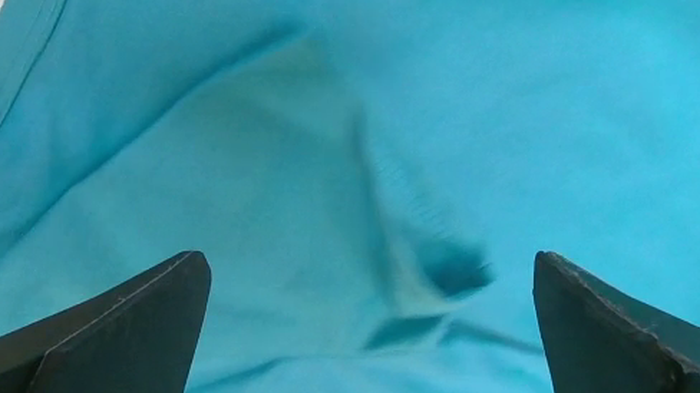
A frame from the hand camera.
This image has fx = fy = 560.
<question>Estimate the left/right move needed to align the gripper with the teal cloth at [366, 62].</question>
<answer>Left 0.3 cm</answer>
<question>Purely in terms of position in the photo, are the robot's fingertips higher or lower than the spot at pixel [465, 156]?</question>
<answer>Lower</answer>
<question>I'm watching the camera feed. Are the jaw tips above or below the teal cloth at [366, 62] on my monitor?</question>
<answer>Below</answer>
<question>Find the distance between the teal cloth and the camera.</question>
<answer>Approx. 20.4 cm</answer>
